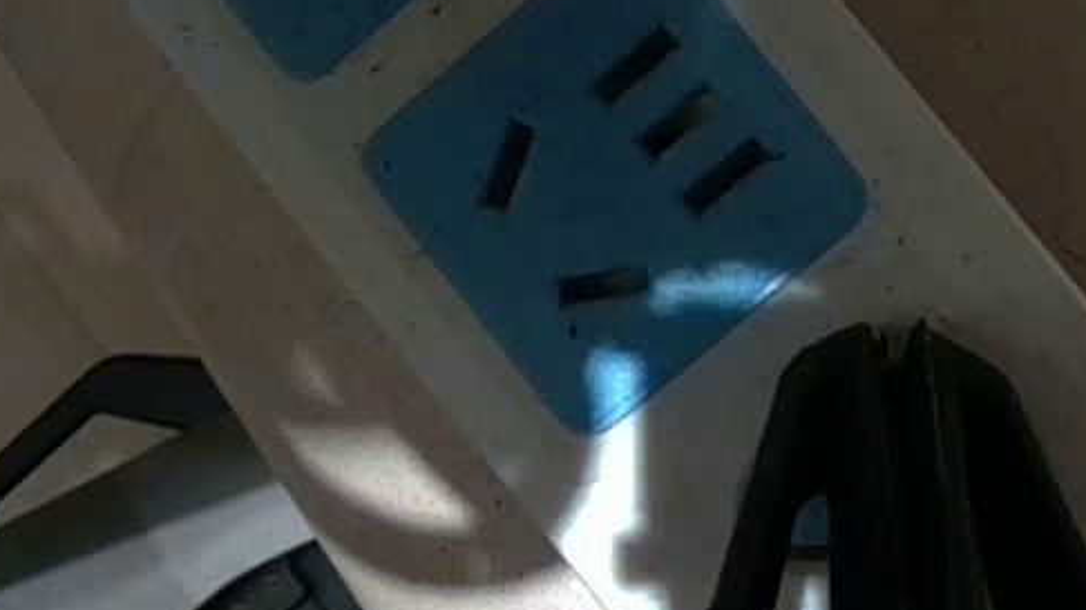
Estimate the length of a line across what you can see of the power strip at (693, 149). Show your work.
True size: about 5.5 cm
Edges: (421, 373), (851, 20)
Size in the image = sqrt((851 - 421)^2 + (373 - 20)^2) = 556 px
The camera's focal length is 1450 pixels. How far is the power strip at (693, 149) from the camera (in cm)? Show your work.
Distance from the camera = focal length * true size / size in the image = 1450 * 5.5 / 556 = 14.3 cm
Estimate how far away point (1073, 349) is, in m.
0.14
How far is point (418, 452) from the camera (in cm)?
15.9
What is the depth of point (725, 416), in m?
0.14
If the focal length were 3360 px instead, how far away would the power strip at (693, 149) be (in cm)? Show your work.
Distance from the camera = focal length * true size / size in the image = 3360 * 5.5 / 556 = 33.2 cm
